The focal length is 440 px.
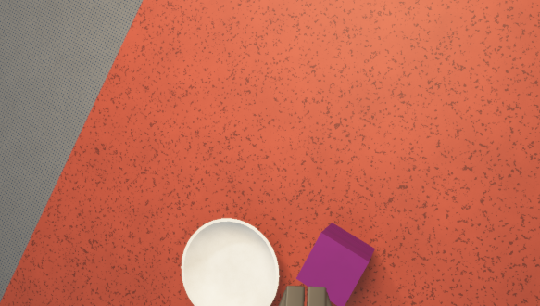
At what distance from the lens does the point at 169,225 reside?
50.7 cm

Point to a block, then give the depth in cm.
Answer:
(336, 263), 39.5 cm

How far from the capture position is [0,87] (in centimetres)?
159.3

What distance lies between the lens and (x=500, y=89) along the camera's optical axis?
0.388 metres

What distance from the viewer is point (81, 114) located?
4.873 ft

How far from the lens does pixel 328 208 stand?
44.6cm

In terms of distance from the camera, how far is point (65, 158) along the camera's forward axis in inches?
59.41

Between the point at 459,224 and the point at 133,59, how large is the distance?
0.391 m

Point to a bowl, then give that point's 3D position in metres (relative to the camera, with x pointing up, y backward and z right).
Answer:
(230, 272), at (-0.124, -0.479, -0.040)

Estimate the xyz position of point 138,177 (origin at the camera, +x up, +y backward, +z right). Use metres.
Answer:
(-0.027, -0.519, -0.147)

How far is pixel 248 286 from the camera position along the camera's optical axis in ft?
1.551

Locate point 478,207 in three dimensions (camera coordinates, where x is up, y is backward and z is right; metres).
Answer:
(-0.050, -0.398, 0.193)

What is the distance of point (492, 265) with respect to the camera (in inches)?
15.57
